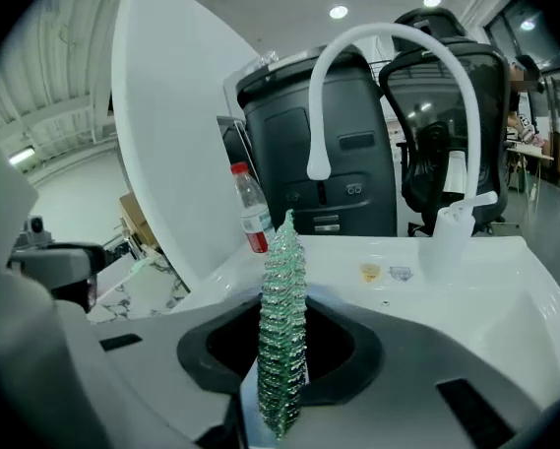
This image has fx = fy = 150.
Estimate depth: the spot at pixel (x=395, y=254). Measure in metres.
Approximately 0.238 metres.

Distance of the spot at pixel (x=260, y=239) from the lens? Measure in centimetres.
It's 30.7 centimetres away.

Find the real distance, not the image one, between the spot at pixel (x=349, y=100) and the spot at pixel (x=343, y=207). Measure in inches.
About 14.3 inches apart.

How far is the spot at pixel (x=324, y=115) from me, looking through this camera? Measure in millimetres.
404 millimetres.

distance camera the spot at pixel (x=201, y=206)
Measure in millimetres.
I'd say 353 millimetres.

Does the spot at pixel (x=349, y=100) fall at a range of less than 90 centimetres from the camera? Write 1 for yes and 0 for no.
1

